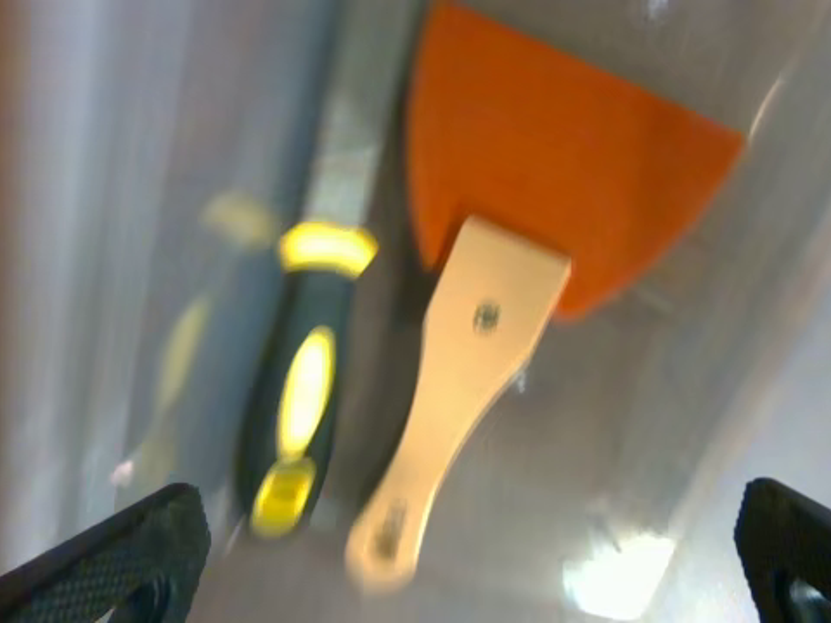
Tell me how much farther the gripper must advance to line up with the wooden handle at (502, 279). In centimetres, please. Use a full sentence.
The gripper's remaining advance to be level with the wooden handle at (502, 279) is 8.0 centimetres.

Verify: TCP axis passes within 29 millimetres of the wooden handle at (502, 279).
yes

